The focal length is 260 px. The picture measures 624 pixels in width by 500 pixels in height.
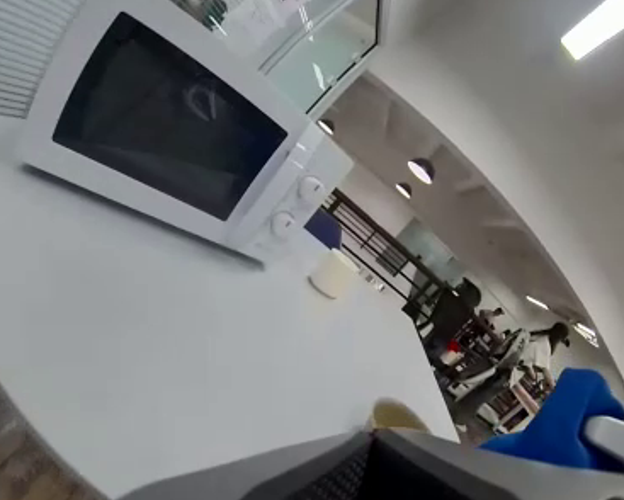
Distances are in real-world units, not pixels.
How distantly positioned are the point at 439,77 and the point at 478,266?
339.3cm

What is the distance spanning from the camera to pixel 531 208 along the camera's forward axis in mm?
2140

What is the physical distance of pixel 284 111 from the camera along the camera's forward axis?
1.154ft

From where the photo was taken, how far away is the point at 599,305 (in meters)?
2.060

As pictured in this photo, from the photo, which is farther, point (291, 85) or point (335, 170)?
point (291, 85)

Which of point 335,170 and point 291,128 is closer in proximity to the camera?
point 291,128

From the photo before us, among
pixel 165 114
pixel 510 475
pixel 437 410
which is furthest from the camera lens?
pixel 437 410

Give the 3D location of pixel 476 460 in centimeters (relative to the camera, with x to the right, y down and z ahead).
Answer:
(5.0, 6.5, 5.2)

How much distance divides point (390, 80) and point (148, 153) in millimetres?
2595

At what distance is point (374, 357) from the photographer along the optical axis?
1.547ft

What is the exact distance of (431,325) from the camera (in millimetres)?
2003

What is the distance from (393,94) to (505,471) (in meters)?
2.851

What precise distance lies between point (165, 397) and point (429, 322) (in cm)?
223.9

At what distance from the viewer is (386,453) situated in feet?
0.246

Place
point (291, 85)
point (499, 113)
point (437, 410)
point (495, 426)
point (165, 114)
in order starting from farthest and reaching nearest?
point (495, 426), point (499, 113), point (291, 85), point (437, 410), point (165, 114)

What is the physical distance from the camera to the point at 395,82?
87.73 inches

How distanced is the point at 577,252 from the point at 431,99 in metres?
2.442

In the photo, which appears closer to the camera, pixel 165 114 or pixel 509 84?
pixel 165 114

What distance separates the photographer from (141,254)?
312mm

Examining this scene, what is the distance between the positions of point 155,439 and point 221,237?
1.032 feet

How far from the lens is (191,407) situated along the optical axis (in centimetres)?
18.9

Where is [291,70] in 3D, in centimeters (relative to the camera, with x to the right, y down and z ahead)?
(-18.1, -124.2, 168.4)

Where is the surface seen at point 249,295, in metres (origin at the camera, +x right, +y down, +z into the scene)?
(-0.098, 0.067, 0.395)
